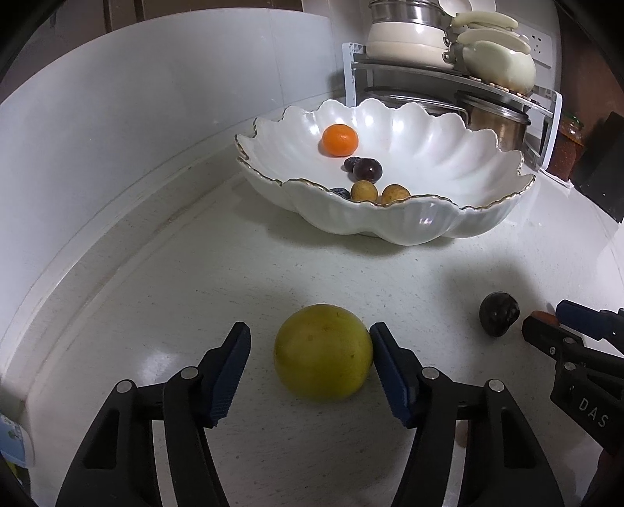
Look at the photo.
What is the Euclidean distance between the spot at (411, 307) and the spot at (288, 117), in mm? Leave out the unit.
256

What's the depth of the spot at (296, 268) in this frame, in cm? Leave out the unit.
17.4

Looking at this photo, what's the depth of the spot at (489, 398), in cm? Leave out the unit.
5.1

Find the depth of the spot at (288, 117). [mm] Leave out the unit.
257

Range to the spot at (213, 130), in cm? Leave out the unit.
25.3

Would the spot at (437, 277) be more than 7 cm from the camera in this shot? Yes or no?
Yes.

